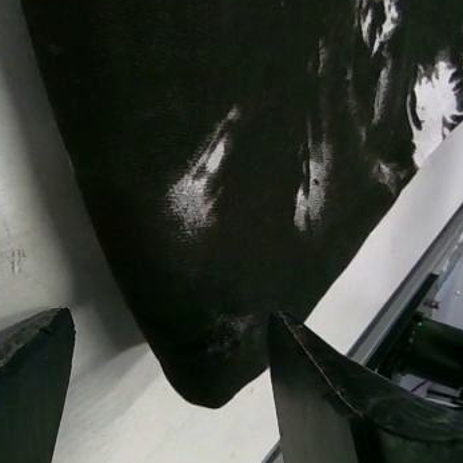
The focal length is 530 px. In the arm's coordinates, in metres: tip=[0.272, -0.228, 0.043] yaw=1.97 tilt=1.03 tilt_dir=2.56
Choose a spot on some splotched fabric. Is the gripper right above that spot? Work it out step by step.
Splotched fabric: at (252, 91)
Where the gripper would land: (168, 322)
Offset right in the image ≈ 0.028 m
Offset up in the image ≈ 0.061 m
Image right, in the arm's axes = (cos(yaw), sin(yaw)) = (cos(1.97), sin(1.97)) = (-0.389, 0.921)
Image up, in the arm's axes = (-sin(yaw), cos(yaw)) = (-0.921, -0.389)
Move = offset right · image right + offset up · image up = 0.028 · (-0.389, 0.921) + 0.061 · (-0.921, -0.389) = (-0.067, 0.002) m
Goal = tip + move = (0.272, -0.228) + (-0.067, 0.002) = (0.205, -0.226) m
Distance to move = √((-0.067)² + 0.002²) = 0.067 m
Lined up (within 0.02 m)? 0.067 ≥ 0.02, so no
